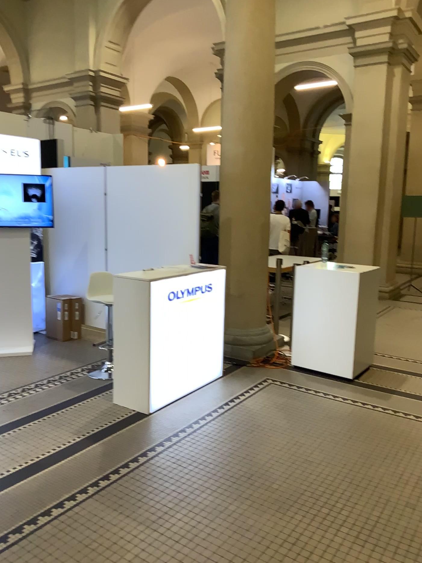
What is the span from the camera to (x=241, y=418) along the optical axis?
3544 mm

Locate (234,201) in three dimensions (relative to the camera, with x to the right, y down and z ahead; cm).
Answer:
(24, -80, 484)

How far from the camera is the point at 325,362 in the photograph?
4.46 m

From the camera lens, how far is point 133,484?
8.80 feet

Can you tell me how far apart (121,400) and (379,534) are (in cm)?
207

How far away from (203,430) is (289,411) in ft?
2.39

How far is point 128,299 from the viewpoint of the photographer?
3.56 m

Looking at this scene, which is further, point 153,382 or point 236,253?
point 236,253

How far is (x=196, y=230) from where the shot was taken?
4.70 meters

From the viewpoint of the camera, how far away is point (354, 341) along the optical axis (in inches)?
170

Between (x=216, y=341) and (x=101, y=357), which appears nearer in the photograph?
(x=216, y=341)

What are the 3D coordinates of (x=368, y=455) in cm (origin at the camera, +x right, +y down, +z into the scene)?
(99, 109, 304)

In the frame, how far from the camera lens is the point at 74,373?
4448mm

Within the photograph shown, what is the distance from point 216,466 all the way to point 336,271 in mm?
2168

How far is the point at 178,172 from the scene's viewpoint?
15.2ft

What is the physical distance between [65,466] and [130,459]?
14.9 inches

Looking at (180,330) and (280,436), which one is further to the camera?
(180,330)

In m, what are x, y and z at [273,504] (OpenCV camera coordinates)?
(0.32, 1.16, 2.52)

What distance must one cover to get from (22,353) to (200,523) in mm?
3269

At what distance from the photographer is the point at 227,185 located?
190 inches

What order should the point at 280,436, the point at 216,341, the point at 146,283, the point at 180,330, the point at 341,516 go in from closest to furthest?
1. the point at 341,516
2. the point at 280,436
3. the point at 146,283
4. the point at 180,330
5. the point at 216,341

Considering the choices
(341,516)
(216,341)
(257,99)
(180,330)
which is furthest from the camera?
(257,99)

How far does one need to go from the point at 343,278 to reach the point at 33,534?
309 cm
